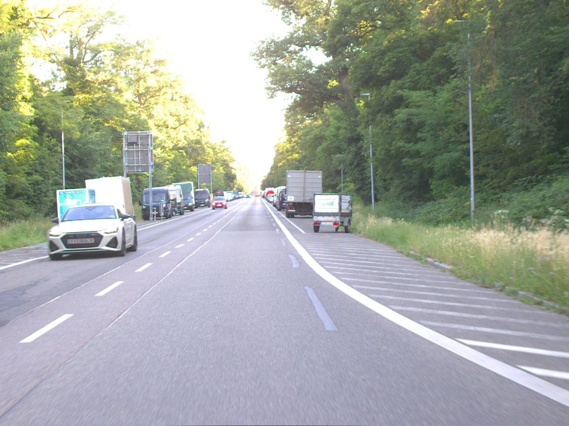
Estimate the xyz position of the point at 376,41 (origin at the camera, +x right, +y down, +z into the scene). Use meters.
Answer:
(5.37, -10.00, 71.27)

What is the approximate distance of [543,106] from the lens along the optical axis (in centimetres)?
4324

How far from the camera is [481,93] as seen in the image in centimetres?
5297

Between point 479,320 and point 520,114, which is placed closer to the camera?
point 479,320

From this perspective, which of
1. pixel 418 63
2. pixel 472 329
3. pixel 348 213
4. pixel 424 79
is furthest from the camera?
pixel 418 63

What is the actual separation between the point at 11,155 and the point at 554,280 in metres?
45.8

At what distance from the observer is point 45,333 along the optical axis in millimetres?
13428

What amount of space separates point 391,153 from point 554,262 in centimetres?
5951

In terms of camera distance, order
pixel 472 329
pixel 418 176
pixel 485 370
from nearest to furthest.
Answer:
pixel 485 370 → pixel 472 329 → pixel 418 176

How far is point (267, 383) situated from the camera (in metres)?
9.86

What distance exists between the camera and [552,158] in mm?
46467

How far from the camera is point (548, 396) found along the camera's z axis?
932 cm

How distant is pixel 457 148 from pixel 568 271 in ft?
140

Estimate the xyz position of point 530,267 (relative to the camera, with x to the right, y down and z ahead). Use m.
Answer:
(4.02, 0.89, 20.02)

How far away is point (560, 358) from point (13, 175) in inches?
2050

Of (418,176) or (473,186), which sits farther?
(418,176)

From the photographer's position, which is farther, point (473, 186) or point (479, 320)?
point (473, 186)

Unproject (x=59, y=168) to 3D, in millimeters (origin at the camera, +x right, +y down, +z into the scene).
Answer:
(-14246, -2802, 77007)

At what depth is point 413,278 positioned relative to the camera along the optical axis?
2269 cm

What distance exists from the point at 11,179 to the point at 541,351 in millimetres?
51593

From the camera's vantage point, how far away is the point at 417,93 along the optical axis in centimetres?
5872

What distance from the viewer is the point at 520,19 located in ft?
144

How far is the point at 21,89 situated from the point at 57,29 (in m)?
14.3
